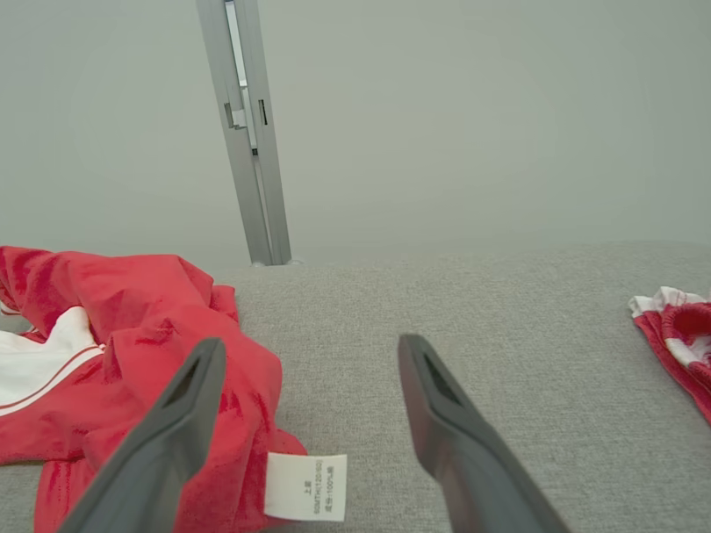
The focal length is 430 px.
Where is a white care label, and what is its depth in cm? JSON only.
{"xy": [305, 484], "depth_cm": 17.0}
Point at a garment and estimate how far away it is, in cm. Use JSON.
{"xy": [39, 396], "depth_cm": 27.7}
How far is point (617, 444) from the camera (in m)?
0.216
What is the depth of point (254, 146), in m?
0.682
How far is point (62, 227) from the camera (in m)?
0.791
